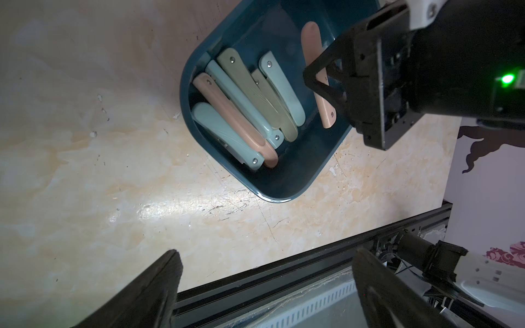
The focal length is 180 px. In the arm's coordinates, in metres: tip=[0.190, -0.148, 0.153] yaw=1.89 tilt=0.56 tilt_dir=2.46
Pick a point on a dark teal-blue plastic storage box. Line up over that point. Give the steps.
Dark teal-blue plastic storage box: pixel (273, 196)
Spot straight below the gripper: (208, 185)
Gap right in the image: about 0.052 m
Gap up in the image: about -0.002 m
Image right, in the arm's axes = (cos(yaw), sin(yaw)) = (cos(1.89), sin(1.89)) = (-0.314, 0.949)
Image up, in the arm's axes = (-sin(yaw), cos(yaw)) = (-0.949, -0.314)
Move = gap right * image right + gap up * image up = 0.052 * (-0.314, 0.949) + (-0.002) * (-0.949, -0.314) = (-0.014, 0.050) m
Target = tip + move = (0.190, -0.148) + (-0.014, 0.050) = (0.176, -0.098) m
Distance to move = sqrt((-0.014)^2 + 0.050^2) = 0.052 m
Already lined up (within 0.02 m)? 0.052 >= 0.02, so no
